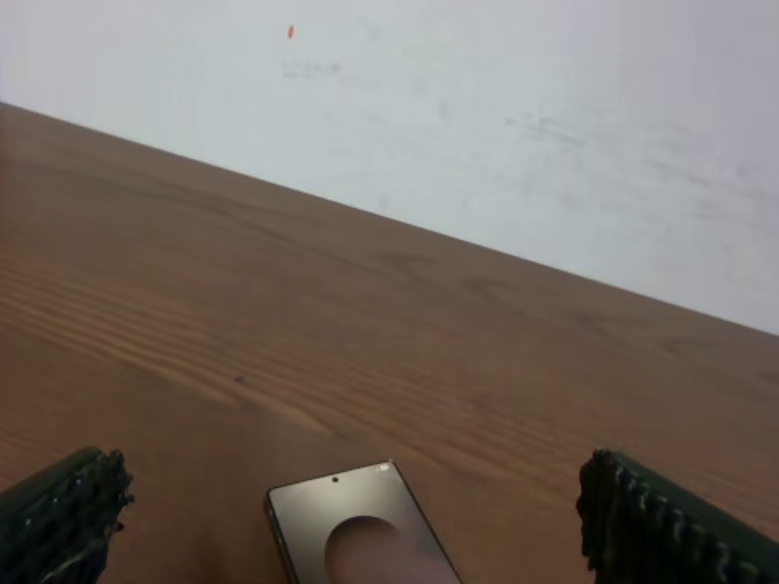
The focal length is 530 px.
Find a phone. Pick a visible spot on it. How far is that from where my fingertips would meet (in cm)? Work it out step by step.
Where the fingertips would meet: pixel (349, 479), depth ≈ 9.5 cm
Phone: pixel (356, 537), depth ≈ 26.2 cm
Ahead = object depth − fingertip depth = 26.2 − 9.5 = 16.7 cm
Right of the fingertips ≈ 0.2 cm
Down from the fingertips ≈ 8.8 cm
Straight-line distance = √(ahead² + right² + down²) = √(16.7² + 0.2² + 8.8²) = 18.9 cm
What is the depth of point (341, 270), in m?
0.50
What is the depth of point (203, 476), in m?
0.28
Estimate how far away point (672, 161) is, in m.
0.54
